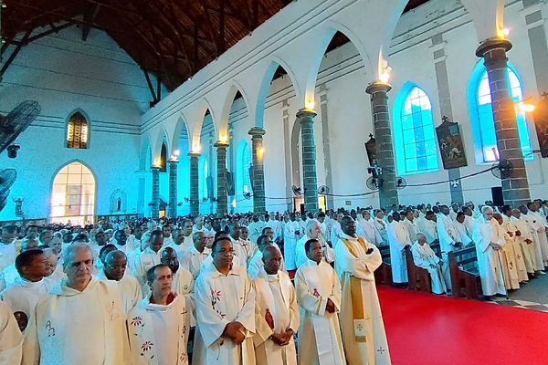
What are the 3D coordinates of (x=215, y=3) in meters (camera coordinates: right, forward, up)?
(-2.67, 15.82, 8.14)

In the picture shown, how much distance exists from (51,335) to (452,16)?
13313mm

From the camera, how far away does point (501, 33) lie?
712 cm

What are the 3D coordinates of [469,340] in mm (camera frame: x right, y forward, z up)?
(2164, 3852, -1750)

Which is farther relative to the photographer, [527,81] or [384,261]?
[527,81]

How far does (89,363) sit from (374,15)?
974 centimetres

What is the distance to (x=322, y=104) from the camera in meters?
16.0

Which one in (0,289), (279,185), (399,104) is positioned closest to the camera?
(0,289)

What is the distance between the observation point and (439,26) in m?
11.7

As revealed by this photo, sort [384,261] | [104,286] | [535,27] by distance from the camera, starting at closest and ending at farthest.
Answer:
[104,286] < [384,261] < [535,27]

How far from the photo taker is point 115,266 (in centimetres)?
267

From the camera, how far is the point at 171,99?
2012cm

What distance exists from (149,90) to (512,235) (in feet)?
76.5

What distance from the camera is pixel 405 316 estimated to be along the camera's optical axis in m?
4.77

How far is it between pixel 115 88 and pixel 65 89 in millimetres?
2895

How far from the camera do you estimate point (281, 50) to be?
12.3 meters

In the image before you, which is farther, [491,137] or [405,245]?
[491,137]

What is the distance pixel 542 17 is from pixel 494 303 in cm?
863

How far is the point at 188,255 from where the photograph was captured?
459 cm

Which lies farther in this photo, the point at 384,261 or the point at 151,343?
the point at 384,261

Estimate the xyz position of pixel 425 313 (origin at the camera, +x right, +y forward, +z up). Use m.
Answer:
(2.09, 4.83, -1.81)

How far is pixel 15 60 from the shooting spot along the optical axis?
19.7 metres

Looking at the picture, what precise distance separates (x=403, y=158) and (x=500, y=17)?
647 cm
